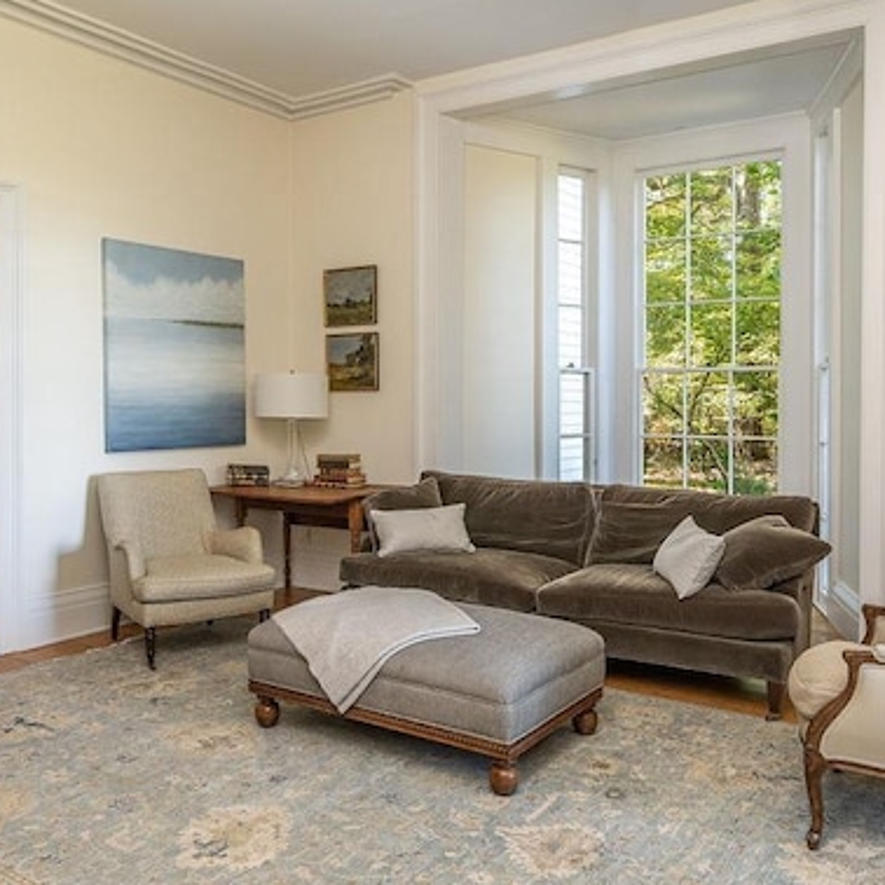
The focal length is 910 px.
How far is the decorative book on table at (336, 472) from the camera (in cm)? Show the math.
Edges: (313, 474), (364, 474)
Physical size ≈ 32.0 cm
Size in pixels = 364 - 313 = 51 px
Depth = focal length · physical size / size in pixels = 910 · 32.0 / 51 = 571.0 cm
